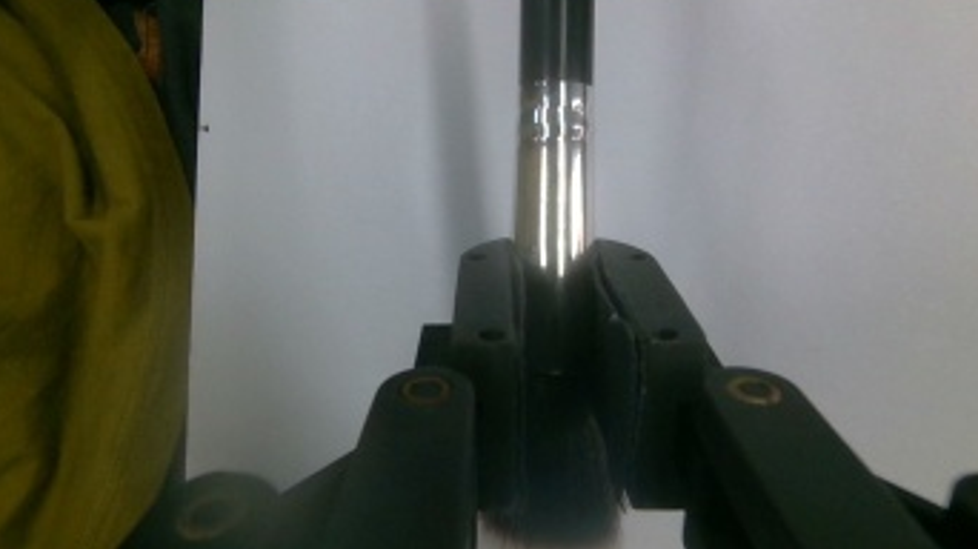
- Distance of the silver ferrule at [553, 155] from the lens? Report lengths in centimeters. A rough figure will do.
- 8 cm.
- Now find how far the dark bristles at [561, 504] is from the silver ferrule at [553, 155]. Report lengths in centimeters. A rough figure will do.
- 5 cm.
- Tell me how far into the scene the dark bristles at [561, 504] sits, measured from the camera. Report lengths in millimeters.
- 85 mm.
